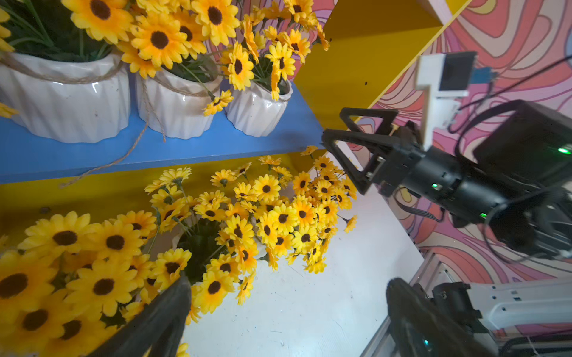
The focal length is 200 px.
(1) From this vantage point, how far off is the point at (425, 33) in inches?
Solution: 12
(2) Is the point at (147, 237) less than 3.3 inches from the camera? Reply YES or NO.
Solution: NO
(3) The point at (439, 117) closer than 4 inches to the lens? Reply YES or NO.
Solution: NO
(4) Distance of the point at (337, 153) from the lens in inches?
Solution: 9
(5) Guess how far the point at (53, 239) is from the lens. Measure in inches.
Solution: 5
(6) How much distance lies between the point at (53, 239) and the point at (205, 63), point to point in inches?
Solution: 8
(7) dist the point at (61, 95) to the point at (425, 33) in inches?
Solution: 18
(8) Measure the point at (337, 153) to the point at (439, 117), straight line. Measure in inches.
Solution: 4
